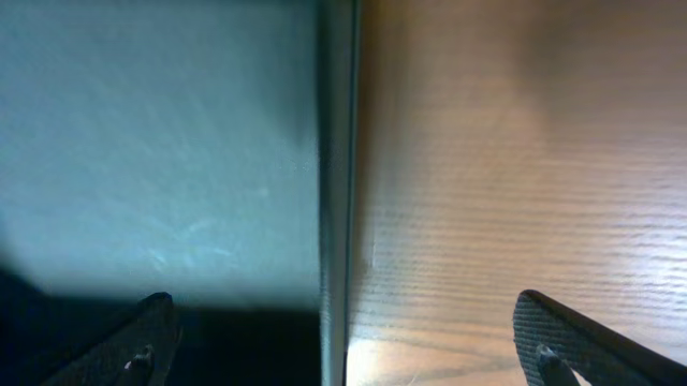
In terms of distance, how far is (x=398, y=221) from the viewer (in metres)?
0.155

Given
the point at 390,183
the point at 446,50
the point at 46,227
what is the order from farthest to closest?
the point at 46,227
the point at 390,183
the point at 446,50

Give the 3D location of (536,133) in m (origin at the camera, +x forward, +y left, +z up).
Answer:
(0.133, -0.075, 0.022)

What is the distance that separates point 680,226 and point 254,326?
0.205 metres

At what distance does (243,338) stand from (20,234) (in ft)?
0.400

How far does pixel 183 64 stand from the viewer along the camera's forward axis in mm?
126

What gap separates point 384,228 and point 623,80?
0.104 meters

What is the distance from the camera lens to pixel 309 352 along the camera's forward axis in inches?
7.72

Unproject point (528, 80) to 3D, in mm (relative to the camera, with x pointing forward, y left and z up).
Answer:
(124, -68, 40)

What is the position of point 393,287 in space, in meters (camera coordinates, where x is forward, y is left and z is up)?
(0.173, -0.026, -0.048)

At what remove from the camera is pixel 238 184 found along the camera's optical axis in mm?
150

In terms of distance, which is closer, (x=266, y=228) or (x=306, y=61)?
(x=306, y=61)

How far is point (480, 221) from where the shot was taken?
0.500 feet

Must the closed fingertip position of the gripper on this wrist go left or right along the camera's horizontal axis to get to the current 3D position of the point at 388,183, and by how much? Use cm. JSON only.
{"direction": "right", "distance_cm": 2.0}

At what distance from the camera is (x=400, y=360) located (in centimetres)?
19.7

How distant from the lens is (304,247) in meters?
0.163

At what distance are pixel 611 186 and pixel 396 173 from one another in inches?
3.46

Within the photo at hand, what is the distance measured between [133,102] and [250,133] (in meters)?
0.046

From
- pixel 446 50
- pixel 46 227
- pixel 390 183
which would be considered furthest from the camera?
pixel 46 227

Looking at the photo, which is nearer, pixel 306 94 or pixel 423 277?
pixel 306 94

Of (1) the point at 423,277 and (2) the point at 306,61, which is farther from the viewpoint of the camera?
(1) the point at 423,277

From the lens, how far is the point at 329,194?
0.490 feet

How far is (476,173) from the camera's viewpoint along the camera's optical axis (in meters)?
0.142

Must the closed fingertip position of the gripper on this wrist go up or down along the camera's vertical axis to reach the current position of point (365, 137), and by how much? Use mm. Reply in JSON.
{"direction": "up", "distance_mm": 56}

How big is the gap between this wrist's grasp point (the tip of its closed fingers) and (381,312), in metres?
0.093

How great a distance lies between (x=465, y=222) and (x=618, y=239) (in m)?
0.069

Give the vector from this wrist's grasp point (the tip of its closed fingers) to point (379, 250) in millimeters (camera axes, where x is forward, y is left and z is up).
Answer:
(68, -18, 7)
